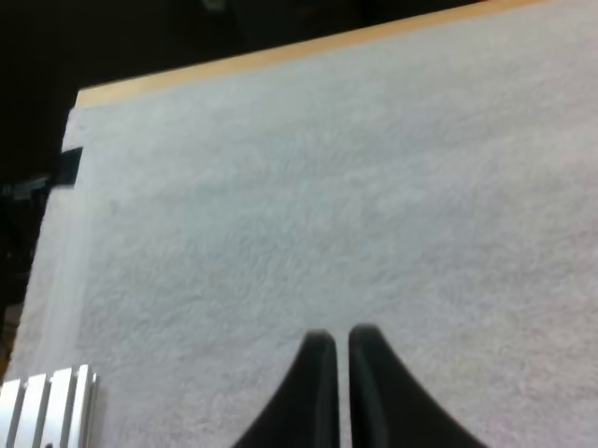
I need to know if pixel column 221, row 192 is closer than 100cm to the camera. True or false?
True.

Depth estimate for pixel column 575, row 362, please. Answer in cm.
36.4cm.

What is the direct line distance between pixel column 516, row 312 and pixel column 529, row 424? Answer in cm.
8.2cm.

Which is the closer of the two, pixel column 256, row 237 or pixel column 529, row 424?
Pixel column 529, row 424.

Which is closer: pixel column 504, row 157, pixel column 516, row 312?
Pixel column 516, row 312.

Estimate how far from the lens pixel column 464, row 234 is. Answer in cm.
45.4cm.

